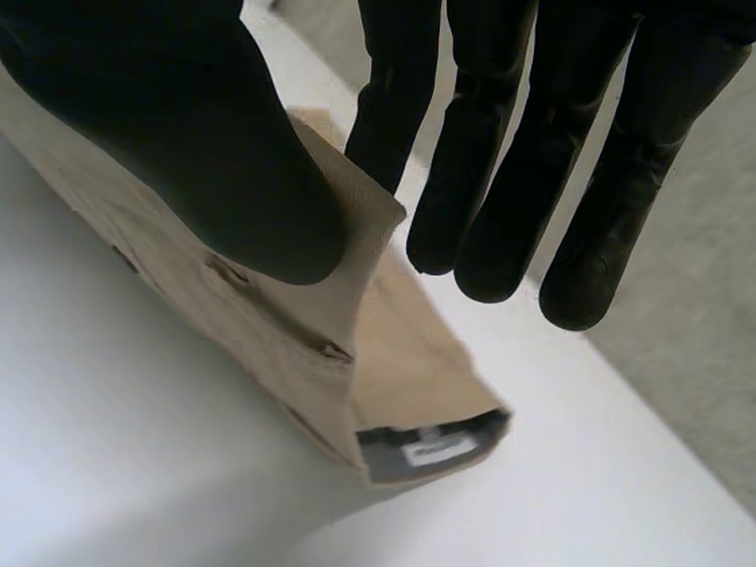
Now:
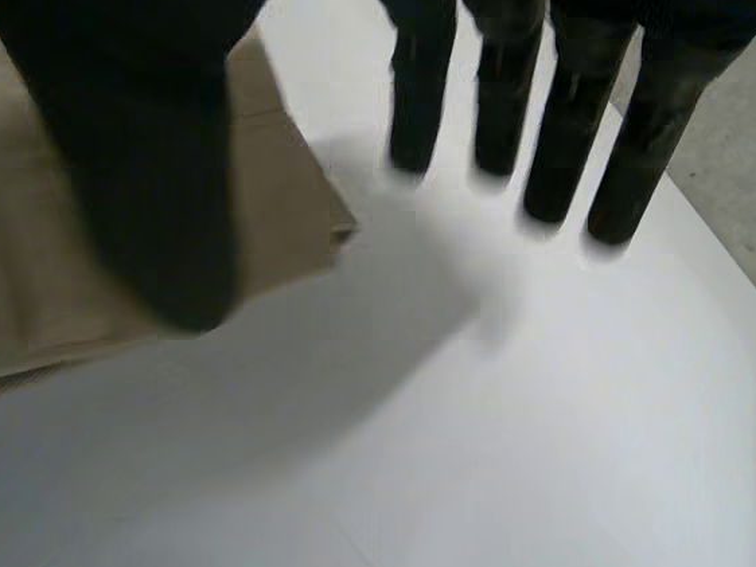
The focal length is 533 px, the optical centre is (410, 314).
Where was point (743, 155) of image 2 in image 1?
[728, 418]
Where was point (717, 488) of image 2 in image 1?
out of view
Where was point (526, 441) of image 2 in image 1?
out of view
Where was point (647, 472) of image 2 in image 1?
out of view
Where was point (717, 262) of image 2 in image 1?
[719, 512]
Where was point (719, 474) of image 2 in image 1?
out of view
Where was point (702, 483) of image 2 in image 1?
out of view
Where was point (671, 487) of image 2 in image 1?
out of view
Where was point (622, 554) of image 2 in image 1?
out of view
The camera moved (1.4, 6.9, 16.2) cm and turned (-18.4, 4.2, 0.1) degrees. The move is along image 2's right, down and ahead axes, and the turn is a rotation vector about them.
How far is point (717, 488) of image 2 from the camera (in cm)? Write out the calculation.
Same point in image 1: out of view, so can't triangulate
Depth by eye ≈ 26.5 cm
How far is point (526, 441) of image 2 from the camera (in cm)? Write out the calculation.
Same point in image 1: out of view, so can't triangulate
Depth by eye ≈ 19.2 cm
